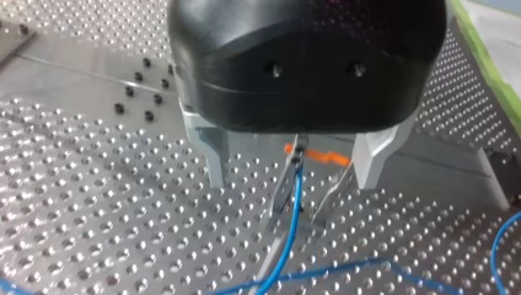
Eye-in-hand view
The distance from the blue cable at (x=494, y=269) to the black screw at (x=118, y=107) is 40.6 centimeters.
